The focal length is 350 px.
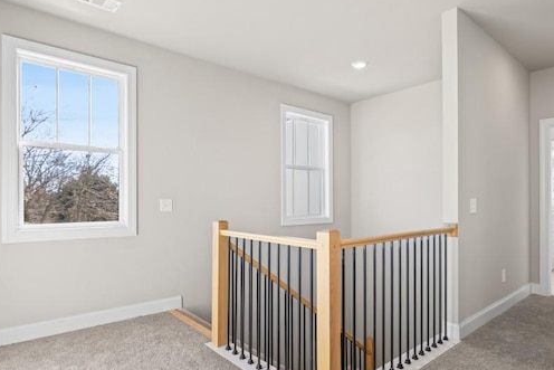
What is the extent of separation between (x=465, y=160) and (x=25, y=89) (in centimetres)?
350

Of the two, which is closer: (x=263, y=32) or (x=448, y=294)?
(x=448, y=294)

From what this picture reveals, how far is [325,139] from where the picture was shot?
17.0 feet

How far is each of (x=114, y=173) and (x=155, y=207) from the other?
0.47m

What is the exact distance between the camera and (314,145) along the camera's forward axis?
5128 millimetres

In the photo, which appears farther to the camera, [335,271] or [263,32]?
[263,32]

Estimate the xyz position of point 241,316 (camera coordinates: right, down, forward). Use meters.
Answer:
(-0.26, 0.97, 2.53)

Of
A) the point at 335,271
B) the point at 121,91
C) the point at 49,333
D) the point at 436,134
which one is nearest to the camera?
the point at 335,271

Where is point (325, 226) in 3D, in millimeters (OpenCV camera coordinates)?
(682, 590, 4971)

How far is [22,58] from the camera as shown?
9.01 feet

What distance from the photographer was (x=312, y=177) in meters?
5.04

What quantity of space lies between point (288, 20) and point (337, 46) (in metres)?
0.70

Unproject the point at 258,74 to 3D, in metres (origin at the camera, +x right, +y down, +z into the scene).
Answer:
(-0.22, -1.29, 4.21)

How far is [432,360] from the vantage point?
7.53 ft

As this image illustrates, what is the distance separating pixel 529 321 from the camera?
310 cm

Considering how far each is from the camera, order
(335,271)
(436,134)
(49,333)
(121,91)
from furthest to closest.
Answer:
(436,134) > (121,91) > (49,333) > (335,271)

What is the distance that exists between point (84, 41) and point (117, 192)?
1291mm

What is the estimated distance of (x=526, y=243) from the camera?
13.2 feet

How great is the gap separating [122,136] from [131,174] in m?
0.35

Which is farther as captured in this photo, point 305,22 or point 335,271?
point 305,22

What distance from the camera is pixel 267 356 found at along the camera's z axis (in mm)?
2114

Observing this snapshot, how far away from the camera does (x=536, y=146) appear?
4127 millimetres

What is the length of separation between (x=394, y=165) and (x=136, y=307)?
12.1 feet
